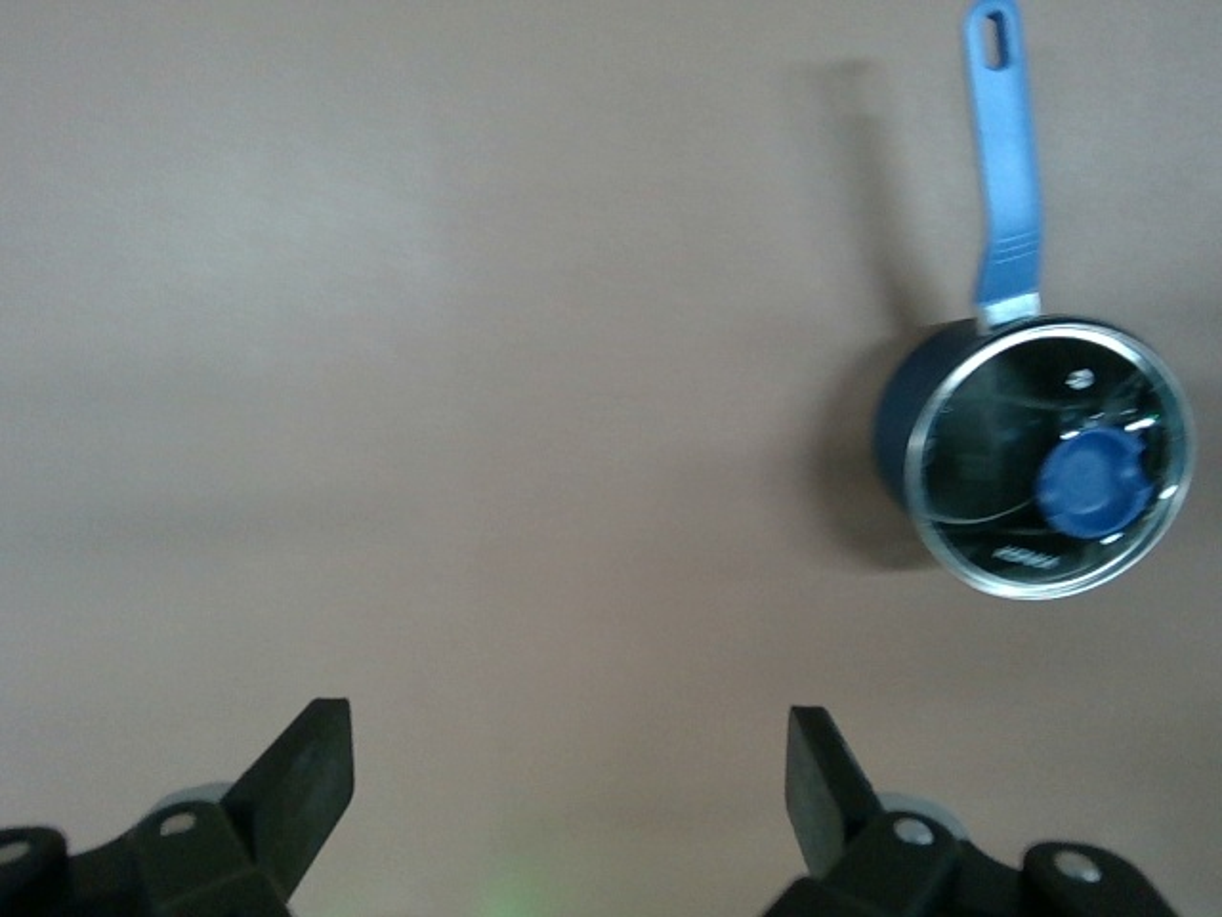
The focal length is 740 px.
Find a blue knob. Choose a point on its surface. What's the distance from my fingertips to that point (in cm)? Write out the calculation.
Where the fingertips would meet: at (570, 746), depth ≈ 16.4 cm
Blue knob: at (1093, 486), depth ≈ 41.0 cm
Ahead = object depth − fingertip depth = 41.0 − 16.4 = 24.6 cm
Right of the fingertips ≈ 27.6 cm
Down from the fingertips ≈ -5.1 cm
Total distance = √(ahead² + right² + down²) = √(24.6² + 27.6² + (-5.1)²) = 37.3 cm
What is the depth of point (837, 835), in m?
0.117
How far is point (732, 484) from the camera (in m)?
0.539
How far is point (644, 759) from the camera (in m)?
0.597
